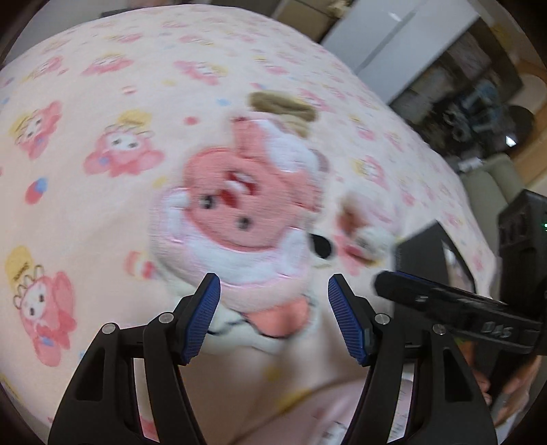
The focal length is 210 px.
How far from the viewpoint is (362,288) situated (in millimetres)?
249

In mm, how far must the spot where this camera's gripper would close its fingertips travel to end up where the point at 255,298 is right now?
47

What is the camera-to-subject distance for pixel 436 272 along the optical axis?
24.0 centimetres

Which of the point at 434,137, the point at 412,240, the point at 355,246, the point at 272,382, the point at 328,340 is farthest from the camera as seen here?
the point at 434,137

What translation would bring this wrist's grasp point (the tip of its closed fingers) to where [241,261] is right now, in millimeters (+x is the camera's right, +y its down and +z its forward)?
(-23, -6, 30)

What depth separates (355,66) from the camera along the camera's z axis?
4.268 ft

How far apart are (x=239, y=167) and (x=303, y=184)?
65 mm

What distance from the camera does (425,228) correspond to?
1.000 ft

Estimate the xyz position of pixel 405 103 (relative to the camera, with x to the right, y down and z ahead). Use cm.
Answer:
(119.2, -106.5, 136.9)

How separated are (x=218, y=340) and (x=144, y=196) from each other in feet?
0.454

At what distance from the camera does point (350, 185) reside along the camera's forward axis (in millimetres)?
336

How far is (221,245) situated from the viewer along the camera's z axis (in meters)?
0.150

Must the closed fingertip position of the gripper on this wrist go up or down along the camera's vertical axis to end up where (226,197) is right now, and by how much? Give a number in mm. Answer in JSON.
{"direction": "up", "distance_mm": 54}

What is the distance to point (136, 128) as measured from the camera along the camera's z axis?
0.180 m

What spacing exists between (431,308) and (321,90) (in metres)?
0.542

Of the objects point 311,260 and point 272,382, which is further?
point 311,260

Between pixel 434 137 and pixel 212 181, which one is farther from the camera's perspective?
pixel 434 137

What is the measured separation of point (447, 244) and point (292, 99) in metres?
0.394

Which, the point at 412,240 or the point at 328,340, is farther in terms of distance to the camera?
the point at 412,240

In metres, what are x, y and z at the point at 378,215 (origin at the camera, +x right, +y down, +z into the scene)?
(0.151, -0.011, 0.271)

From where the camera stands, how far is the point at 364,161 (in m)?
0.392

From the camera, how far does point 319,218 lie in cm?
26.7

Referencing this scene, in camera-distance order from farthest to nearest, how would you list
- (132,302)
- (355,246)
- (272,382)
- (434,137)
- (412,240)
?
(434,137)
(412,240)
(355,246)
(272,382)
(132,302)

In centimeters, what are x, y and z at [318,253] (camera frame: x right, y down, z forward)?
(5.3, 3.5, 23.5)

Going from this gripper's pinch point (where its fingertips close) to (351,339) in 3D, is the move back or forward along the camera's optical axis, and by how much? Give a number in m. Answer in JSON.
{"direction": "back", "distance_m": 0.055}

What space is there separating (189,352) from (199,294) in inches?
1.23

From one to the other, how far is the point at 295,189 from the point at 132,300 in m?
0.166
